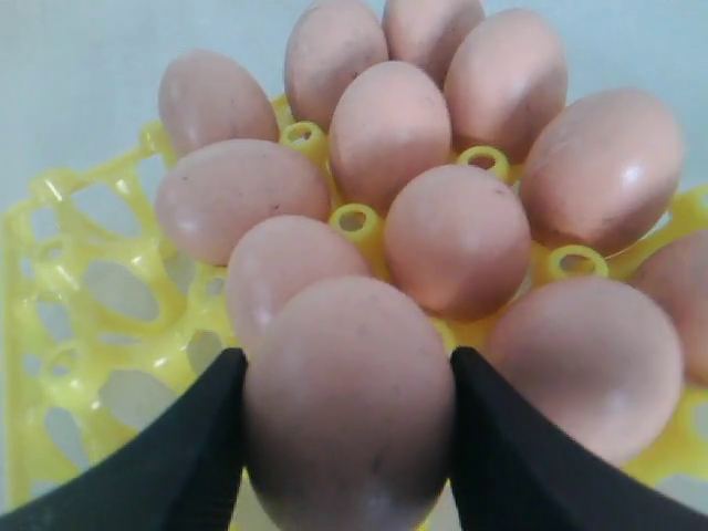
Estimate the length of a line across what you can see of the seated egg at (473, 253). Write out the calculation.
True size: about 4.2 cm
Edge pixels: (400, 192), (516, 289)
Size in the image = sqrt((516 - 400)^2 + (289 - 192)^2) = 151 px
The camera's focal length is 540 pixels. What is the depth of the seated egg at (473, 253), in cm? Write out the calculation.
Distance from the camera = focal length * true size / size in the image = 540 * 4.2 / 151 = 15.0 cm
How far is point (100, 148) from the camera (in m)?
0.304
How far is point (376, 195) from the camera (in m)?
0.184
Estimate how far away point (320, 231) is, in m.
0.144
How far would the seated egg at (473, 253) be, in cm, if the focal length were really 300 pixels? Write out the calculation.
Distance from the camera = focal length * true size / size in the image = 300 * 4.2 / 151 = 8.3 cm
